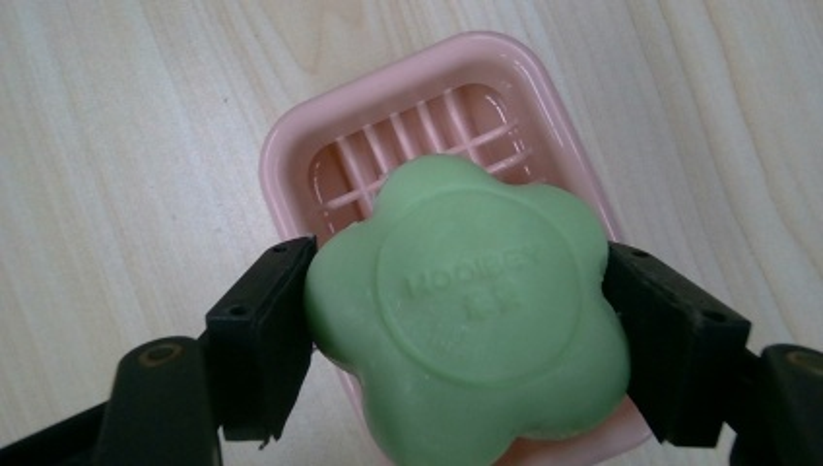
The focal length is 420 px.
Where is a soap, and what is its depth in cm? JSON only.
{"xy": [460, 315], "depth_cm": 6.9}
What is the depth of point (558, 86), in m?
0.14
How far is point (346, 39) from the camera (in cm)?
14.7
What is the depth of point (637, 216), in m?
0.14
